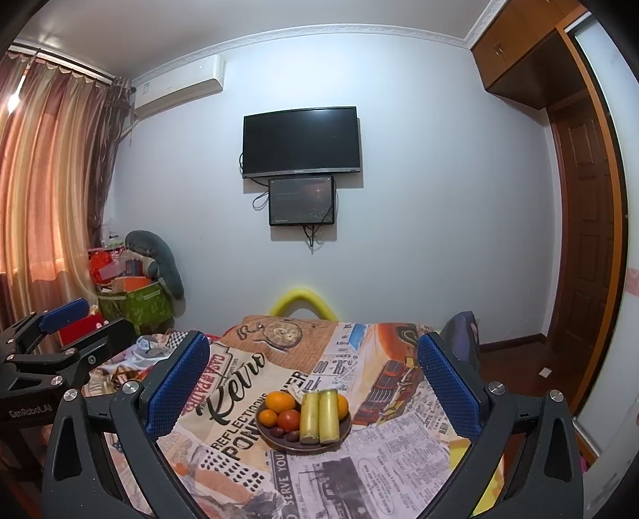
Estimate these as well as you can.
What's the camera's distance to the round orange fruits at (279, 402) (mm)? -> 439 mm
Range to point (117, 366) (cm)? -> 56.3 cm
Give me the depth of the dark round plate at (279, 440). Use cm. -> 36.6 cm
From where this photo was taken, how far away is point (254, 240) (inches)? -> 61.7 in
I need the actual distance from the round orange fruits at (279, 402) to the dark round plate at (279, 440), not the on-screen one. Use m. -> 0.086 m
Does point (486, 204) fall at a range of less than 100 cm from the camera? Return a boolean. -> False
